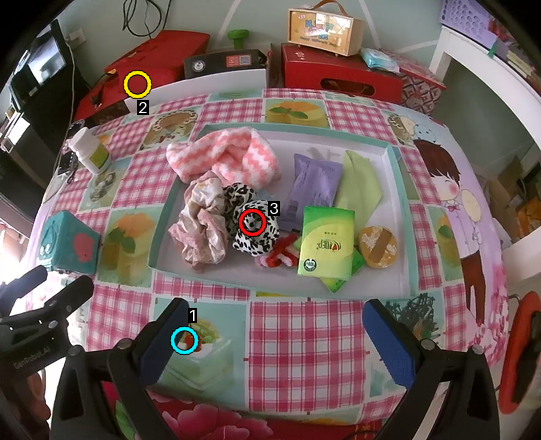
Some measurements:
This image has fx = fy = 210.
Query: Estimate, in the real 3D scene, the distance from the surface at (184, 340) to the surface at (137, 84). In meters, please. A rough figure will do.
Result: Estimated: 0.61m.
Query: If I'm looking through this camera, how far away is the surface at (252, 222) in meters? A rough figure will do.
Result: I'd estimate 0.18m.
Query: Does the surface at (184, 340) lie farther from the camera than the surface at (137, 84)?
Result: No.
